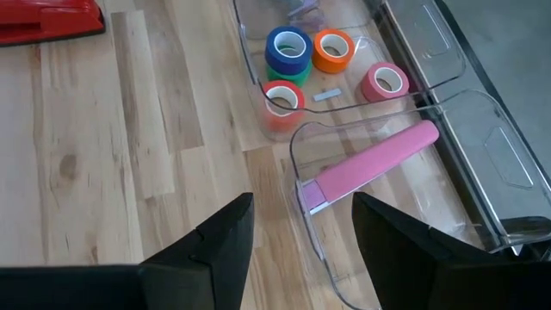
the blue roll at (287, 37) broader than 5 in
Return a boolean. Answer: false
